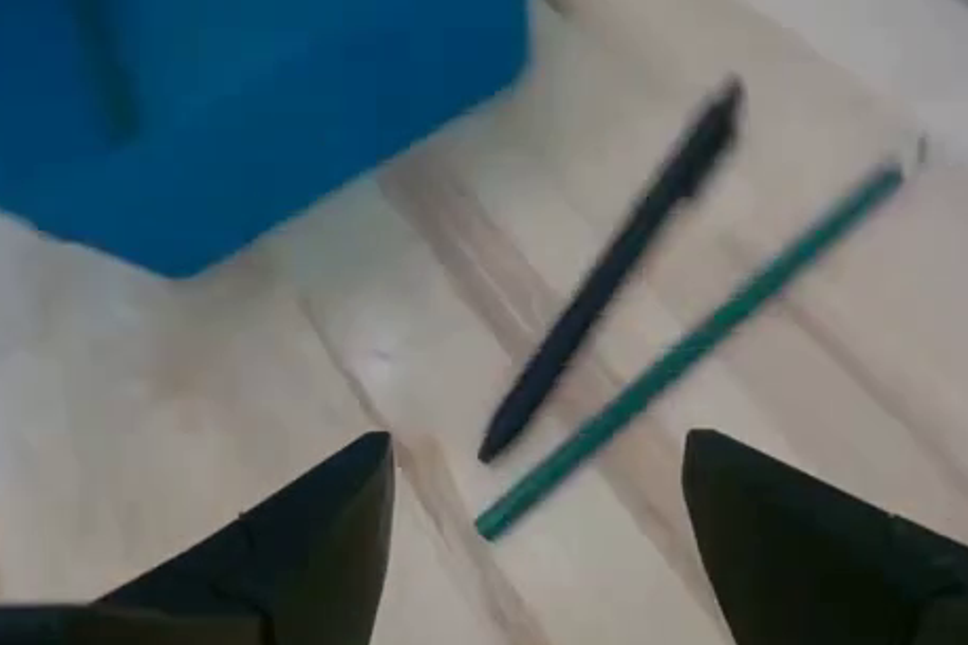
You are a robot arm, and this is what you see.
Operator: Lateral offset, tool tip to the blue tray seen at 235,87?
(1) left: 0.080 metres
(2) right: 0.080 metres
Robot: (1) left: 0.080 metres
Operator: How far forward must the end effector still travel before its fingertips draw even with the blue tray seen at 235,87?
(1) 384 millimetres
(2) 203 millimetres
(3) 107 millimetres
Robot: (3) 107 millimetres
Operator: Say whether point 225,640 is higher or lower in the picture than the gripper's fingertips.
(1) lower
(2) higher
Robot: (1) lower
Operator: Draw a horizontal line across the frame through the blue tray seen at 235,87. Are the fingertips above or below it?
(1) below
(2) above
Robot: (1) below
